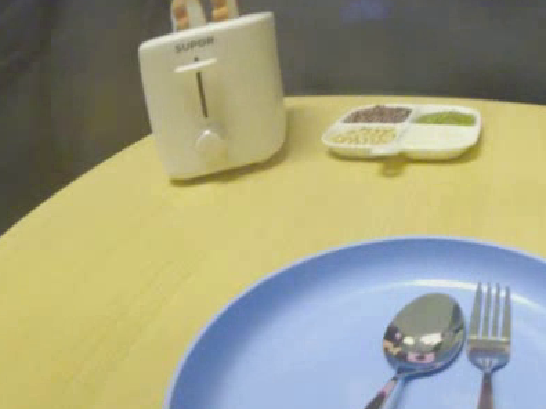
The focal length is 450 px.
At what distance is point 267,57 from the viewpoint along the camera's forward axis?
0.43 m

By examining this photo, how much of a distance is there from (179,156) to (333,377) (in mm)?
325

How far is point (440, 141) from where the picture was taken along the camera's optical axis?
1.361ft

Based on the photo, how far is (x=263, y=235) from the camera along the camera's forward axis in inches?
13.51

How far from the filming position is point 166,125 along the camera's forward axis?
43.9cm

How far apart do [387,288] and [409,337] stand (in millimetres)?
47

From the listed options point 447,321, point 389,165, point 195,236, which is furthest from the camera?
point 389,165

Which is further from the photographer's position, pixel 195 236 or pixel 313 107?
pixel 313 107

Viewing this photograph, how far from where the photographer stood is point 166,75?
0.41 m

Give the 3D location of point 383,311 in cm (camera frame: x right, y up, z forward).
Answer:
(5.5, -6.3, 22.1)

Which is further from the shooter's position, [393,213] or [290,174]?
[290,174]

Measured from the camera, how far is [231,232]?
14.17 inches

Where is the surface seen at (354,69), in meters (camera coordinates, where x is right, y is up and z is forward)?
(0.121, 0.271, 0.771)

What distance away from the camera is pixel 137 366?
0.802ft

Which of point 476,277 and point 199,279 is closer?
point 476,277

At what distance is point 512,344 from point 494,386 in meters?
0.03

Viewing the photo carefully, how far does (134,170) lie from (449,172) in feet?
1.31

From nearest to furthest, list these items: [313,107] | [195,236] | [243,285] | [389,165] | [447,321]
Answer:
[447,321], [243,285], [195,236], [389,165], [313,107]

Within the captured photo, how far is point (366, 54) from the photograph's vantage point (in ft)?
2.45

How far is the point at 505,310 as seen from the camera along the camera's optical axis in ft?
0.64

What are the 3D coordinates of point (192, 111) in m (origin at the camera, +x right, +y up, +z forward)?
(-0.084, 0.100, 0.425)

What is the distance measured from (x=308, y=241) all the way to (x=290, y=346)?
0.383ft

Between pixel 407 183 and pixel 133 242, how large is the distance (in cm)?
24.9
